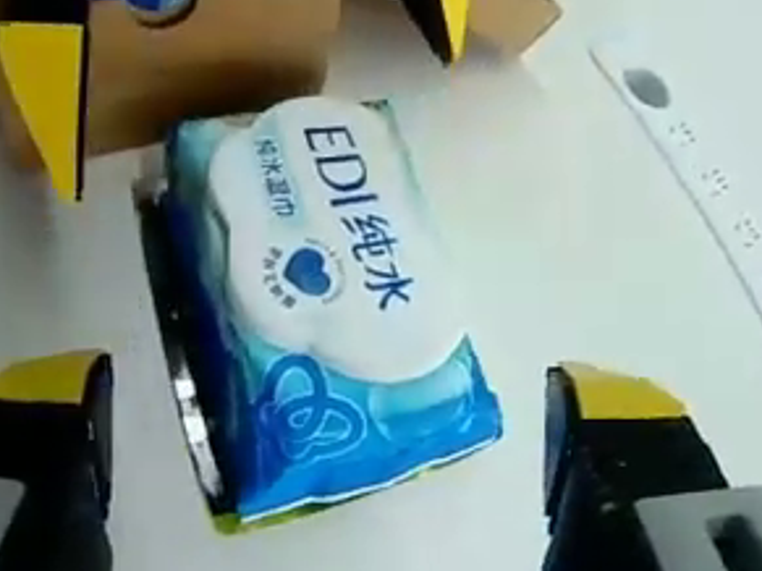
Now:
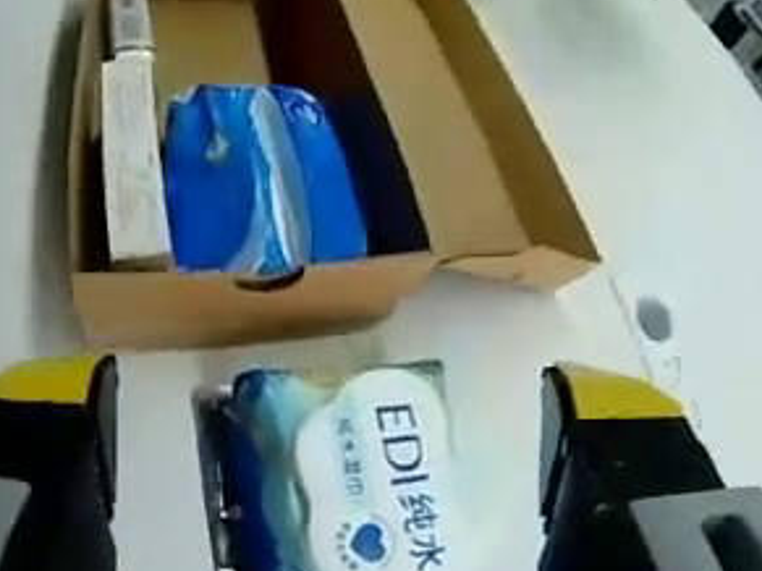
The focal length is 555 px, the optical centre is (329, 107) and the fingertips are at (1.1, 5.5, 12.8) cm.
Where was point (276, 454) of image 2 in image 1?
[196, 194]
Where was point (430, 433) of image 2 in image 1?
[376, 158]
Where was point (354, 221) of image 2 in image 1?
out of view
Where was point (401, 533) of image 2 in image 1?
[350, 260]
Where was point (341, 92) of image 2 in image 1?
out of view
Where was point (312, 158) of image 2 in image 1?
out of view
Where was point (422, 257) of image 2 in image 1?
out of view
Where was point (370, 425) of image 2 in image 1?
[298, 145]
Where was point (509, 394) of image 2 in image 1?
[476, 166]
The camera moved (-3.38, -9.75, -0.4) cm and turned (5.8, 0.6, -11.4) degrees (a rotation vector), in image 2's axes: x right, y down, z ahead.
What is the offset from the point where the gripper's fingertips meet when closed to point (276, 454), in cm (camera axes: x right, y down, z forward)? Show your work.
In image 1: (196, 194)
Lens distortion: too large to triangulate
Depth by eye ≈ 18.4 cm
Right of the camera ≈ -2.1 cm
Down from the camera ≈ 13.4 cm
Offset = (right, down, depth) - fingertips = (-2.1, 13.4, 18.4) - (1.1, 5.5, 12.8) = (-3.2, 7.9, 5.6) cm
Would closing now pinch that exact spot? no
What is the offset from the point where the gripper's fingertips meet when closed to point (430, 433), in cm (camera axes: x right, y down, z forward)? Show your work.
In image 1: (376, 158)
Lens distortion: too large to triangulate
Depth by eye ≈ 20.2 cm
Right of the camera ≈ 4.3 cm
Down from the camera ≈ 13.7 cm
Offset = (right, down, depth) - fingertips = (4.3, 13.7, 20.2) - (1.1, 5.5, 12.8) = (3.2, 8.2, 7.4) cm
Would closing now pinch that exact spot? no
